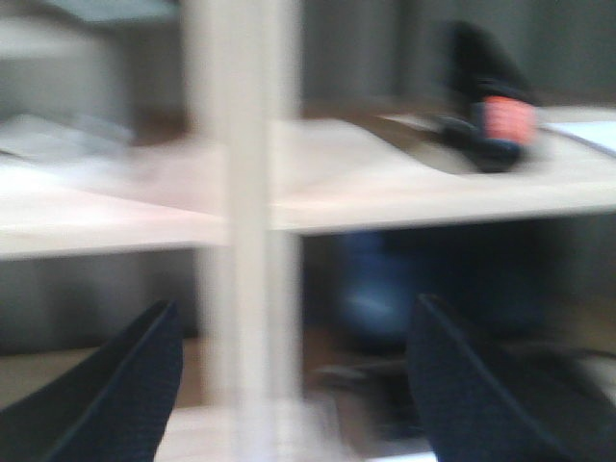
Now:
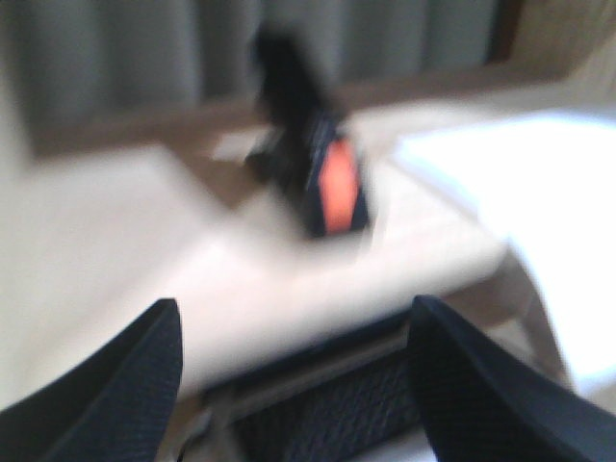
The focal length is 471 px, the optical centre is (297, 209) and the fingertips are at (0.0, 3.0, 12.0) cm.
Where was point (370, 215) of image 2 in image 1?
[537, 156]
